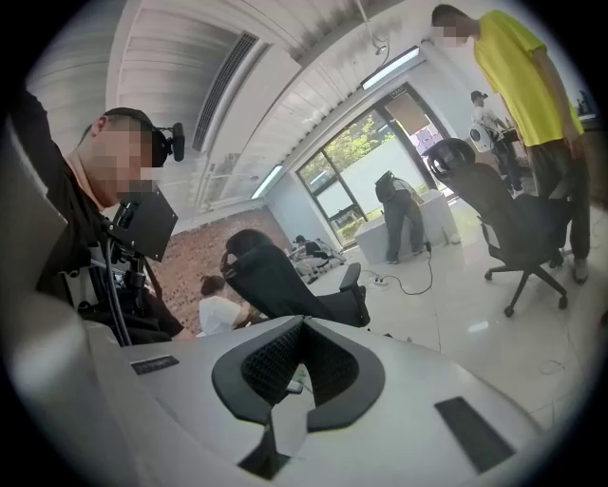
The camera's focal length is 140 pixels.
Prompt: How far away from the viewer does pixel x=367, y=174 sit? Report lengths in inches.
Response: 156.9in

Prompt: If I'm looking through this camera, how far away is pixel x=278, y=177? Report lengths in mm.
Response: 5115mm

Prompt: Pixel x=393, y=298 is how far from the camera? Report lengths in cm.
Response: 169.6cm

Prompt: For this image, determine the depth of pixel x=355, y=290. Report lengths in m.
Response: 0.911m

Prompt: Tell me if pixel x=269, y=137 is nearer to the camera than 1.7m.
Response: no

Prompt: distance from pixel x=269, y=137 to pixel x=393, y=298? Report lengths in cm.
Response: 431.5cm

